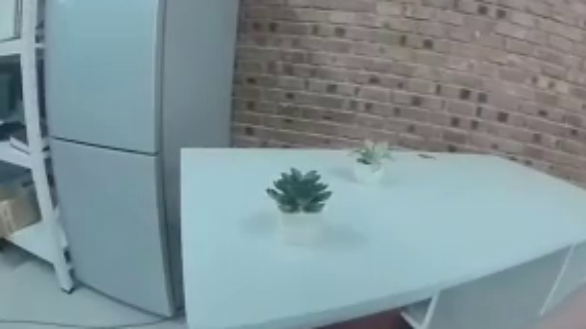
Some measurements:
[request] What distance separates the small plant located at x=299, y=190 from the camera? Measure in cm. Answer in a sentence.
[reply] Looking through the camera, the small plant located at x=299, y=190 is about 34.7 centimetres away.
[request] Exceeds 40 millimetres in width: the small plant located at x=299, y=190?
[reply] Yes
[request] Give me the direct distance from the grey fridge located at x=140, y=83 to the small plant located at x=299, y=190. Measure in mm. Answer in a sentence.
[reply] The segment joining the grey fridge located at x=140, y=83 and the small plant located at x=299, y=190 has a length of 687 millimetres.
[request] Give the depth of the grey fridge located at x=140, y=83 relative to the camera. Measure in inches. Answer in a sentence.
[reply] The distance between the lens and the grey fridge located at x=140, y=83 is 30.7 inches.
